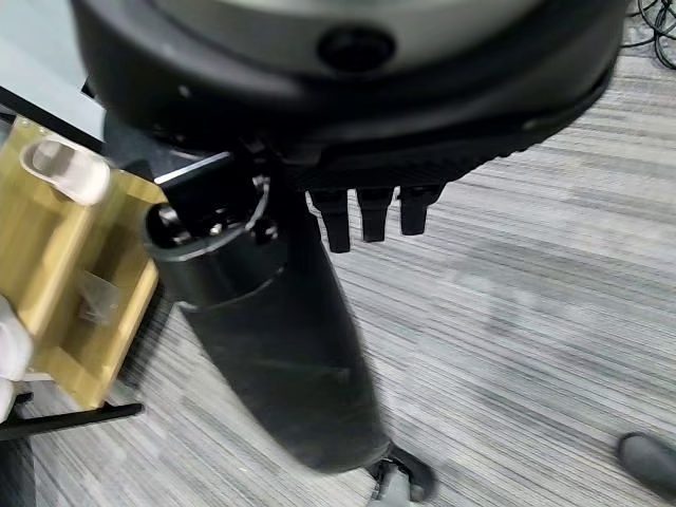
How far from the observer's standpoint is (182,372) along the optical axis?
857mm

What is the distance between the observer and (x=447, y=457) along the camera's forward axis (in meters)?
0.561

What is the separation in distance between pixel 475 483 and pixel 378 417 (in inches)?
22.97

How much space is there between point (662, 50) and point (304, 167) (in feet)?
2.799

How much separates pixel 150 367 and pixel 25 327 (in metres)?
0.333

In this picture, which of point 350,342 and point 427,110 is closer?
point 427,110

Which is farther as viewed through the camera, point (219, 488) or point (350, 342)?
point (219, 488)

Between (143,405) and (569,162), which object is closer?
(569,162)

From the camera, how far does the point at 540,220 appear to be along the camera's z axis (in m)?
0.589

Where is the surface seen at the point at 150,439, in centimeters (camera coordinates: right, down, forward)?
(-49.4, 46.8, 84.6)

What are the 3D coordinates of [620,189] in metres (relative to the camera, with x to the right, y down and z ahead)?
(0.488, -0.126, 0.552)

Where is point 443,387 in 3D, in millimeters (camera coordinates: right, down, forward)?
(194, 228, 588)

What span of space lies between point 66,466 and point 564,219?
1426 millimetres

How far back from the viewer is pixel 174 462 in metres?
0.804

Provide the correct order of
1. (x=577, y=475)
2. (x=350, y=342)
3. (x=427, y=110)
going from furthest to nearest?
(x=577, y=475)
(x=350, y=342)
(x=427, y=110)

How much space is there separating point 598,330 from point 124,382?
1.141m

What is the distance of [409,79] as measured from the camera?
47 millimetres

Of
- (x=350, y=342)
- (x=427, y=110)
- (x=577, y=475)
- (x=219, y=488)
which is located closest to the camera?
(x=427, y=110)

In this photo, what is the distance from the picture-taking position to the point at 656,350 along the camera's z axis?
490 mm

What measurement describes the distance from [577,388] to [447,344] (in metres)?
0.205

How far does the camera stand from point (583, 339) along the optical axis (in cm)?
52.7

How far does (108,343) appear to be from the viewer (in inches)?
32.18

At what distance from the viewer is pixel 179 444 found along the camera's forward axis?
0.811m
